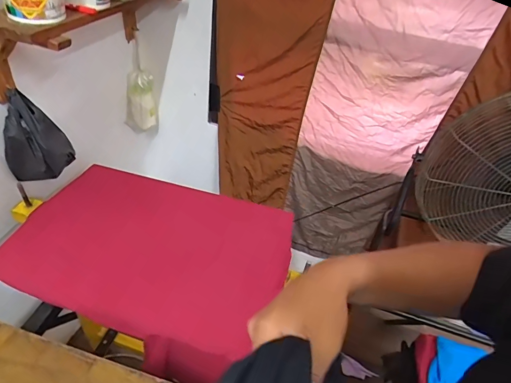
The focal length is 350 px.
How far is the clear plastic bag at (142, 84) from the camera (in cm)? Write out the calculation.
Edges: (137, 36), (134, 130)
Real size ≈ 36.6 cm
Size in the image = √((137 - 134)² + (130 - 36)²) = 94 px
Depth = focal length · real size / size in the image = 350 · 36.6 / 94 = 136.3 cm
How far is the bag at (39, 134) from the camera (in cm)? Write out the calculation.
Edges: (17, 88), (17, 180)
Real size ≈ 23.4 cm
Size in the image = 180 - 88 = 92 px
Depth = focal length · real size / size in the image = 350 · 23.4 / 92 = 89.0 cm
